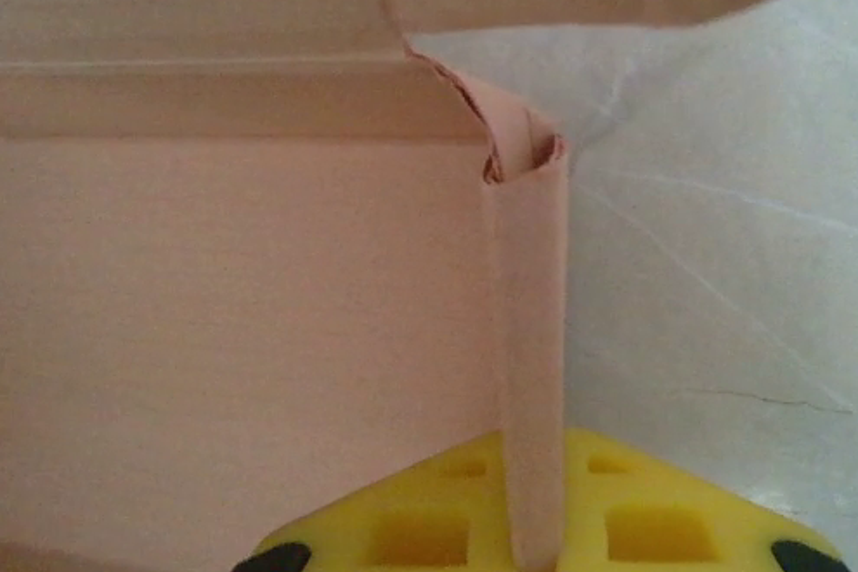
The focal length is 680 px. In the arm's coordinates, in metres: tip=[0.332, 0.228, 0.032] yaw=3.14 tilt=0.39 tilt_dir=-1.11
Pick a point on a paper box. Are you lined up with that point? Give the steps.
Paper box: at (274, 236)
Going straight down, the gripper lands at: (557, 413)
Error right in the image ≈ -0.042 m
Error up in the image ≈ 0.030 m
Image right, in the arm's axes = (cos(yaw), sin(yaw)) = (cos(3.14), sin(3.14)) = (-1.000, 0.002)
Image up, in the arm's axes = (-sin(yaw), cos(yaw)) = (-0.002, -1.000)
Move = error right × image right + error up × image up = -0.042 × (-1.000, 0.002) + 0.030 × (-0.002, -1.000) = (0.042, -0.030) m
New position = tip + move = (0.332, 0.228) + (0.042, -0.030) = (0.374, 0.198) m
Distance to move = √(0.042² + (-0.030)²) = 0.052 m
Lined up (within 0.02 m)? 0.052 ≥ 0.02, so no
